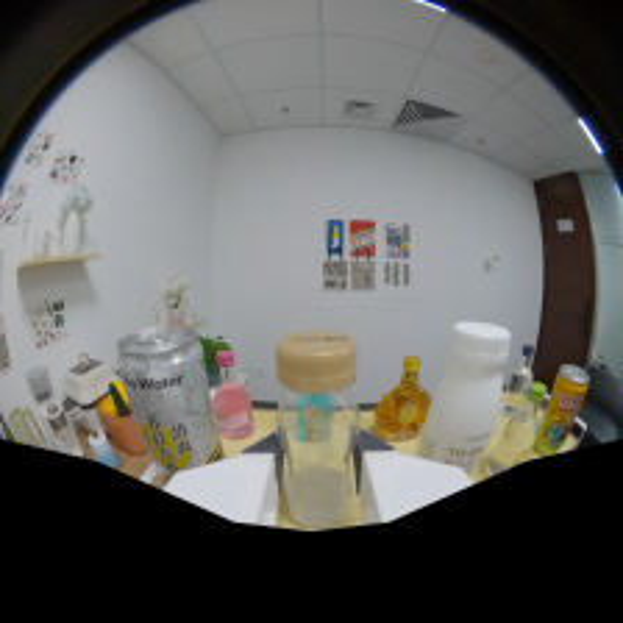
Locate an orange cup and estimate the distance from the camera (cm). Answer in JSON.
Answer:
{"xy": [123, 429], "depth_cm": 45.4}

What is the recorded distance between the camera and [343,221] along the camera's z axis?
71.66 inches

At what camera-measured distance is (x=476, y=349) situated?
0.345 feet

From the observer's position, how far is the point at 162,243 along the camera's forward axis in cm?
118.0

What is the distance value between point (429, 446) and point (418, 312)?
1979mm

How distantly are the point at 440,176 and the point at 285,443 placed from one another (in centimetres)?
237.0

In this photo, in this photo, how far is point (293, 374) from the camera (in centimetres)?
8.8

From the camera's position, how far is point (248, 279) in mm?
1926

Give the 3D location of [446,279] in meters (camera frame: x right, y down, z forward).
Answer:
(1.164, -0.291, 1.861)

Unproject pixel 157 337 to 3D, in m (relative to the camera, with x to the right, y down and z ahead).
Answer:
(-0.088, 0.014, 0.119)

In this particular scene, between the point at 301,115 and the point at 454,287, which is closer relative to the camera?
the point at 301,115

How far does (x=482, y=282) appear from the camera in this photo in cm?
184.6

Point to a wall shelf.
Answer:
(57, 260)

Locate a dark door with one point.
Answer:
(565, 279)

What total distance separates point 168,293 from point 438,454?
1.509 metres

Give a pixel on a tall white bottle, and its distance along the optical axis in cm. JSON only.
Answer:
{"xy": [468, 396], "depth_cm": 10.9}

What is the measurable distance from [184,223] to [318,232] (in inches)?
39.76

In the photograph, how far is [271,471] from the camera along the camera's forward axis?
85 millimetres

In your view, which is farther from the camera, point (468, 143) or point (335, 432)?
point (468, 143)

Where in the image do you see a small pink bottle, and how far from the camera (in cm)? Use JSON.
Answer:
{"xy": [232, 404], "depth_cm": 22.9}

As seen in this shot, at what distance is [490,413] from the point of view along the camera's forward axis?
10.2cm

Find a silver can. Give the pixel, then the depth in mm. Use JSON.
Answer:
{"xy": [168, 399], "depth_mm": 103}

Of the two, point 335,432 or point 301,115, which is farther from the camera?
point 301,115
